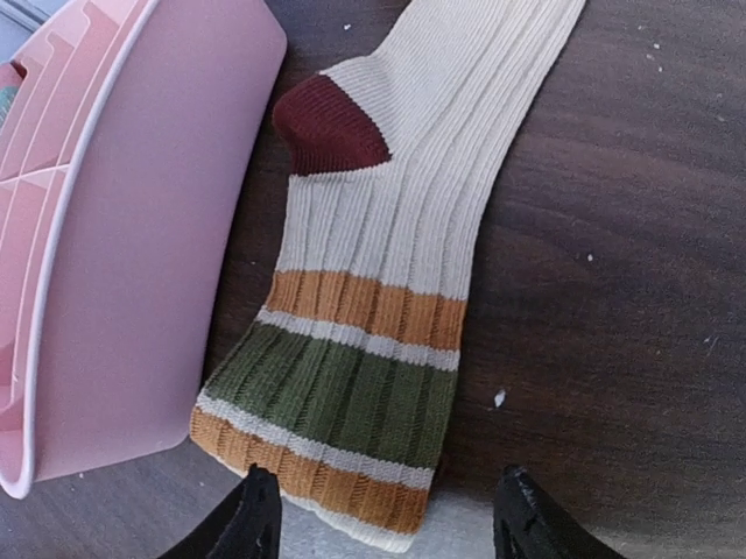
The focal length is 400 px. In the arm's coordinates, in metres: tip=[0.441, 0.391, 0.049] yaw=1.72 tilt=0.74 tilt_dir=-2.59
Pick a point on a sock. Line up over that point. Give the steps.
Sock: at (332, 395)
Going straight down, the gripper lands at: (402, 475)
Error right in the image ≈ -0.022 m
Error up in the image ≈ 0.024 m
Image right, in the arm's axes = (cos(yaw), sin(yaw)) = (cos(1.72), sin(1.72)) = (-0.149, 0.989)
Image up, in the arm's axes = (-sin(yaw), cos(yaw)) = (-0.989, -0.149)
Move = error right × image right + error up × image up = -0.022 × (-0.149, 0.989) + 0.024 × (-0.989, -0.149) = (-0.020, -0.025) m
Goal = tip + move = (0.441, 0.391) + (-0.020, -0.025) = (0.421, 0.366) m
Length of the move = √((-0.020)² + (-0.025)²) = 0.032 m
Lined up before moving (within 0.02 m)? 0.032 ≥ 0.02, so no
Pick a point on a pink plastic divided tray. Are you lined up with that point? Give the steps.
Pink plastic divided tray: at (128, 134)
Going straight down, the gripper lands at: (402, 475)
Error right in the image ≈ -0.063 m
Error up in the image ≈ 0.097 m
Image right, in the arm's axes = (cos(yaw), sin(yaw)) = (cos(1.72), sin(1.72)) = (-0.149, 0.989)
Image up, in the arm's axes = (-sin(yaw), cos(yaw)) = (-0.989, -0.149)
Move = error right × image right + error up × image up = -0.063 × (-0.149, 0.989) + 0.097 × (-0.989, -0.149) = (-0.087, -0.077) m
Goal = tip + move = (0.441, 0.391) + (-0.087, -0.077) = (0.354, 0.314) m
Length of the move = √((-0.087)² + (-0.077)²) = 0.116 m
Lined up (within 0.02 m)? 0.116 ≥ 0.02, so no
